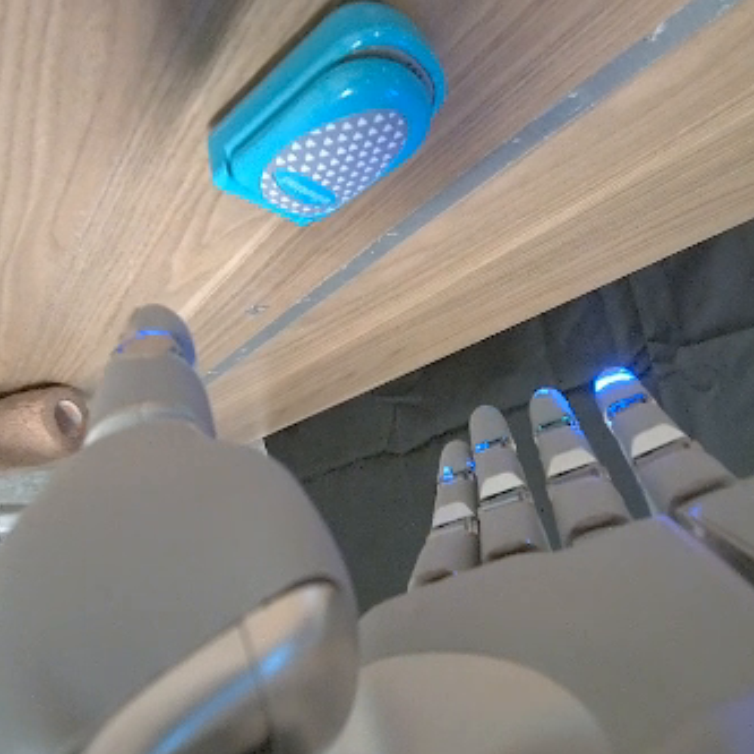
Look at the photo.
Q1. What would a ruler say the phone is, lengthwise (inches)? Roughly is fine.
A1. 3

